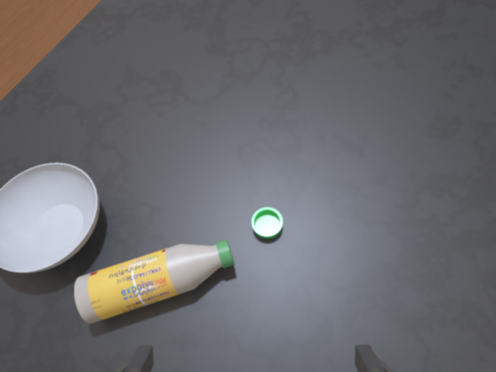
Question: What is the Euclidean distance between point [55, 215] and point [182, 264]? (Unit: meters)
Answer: Around 0.22 m.

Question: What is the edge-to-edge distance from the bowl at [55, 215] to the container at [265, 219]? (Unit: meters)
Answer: Around 0.19 m.

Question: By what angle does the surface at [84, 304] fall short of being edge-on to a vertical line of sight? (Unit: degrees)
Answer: Around 61 deg.

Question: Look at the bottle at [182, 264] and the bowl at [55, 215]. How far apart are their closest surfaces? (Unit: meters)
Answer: Around 0.03 m.

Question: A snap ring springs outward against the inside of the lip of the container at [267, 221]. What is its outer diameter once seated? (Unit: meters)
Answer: Around 0.03 m.

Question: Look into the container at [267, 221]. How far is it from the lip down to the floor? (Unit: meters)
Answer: Around 0.01 m.

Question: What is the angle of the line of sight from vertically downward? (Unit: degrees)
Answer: Around 28 deg.

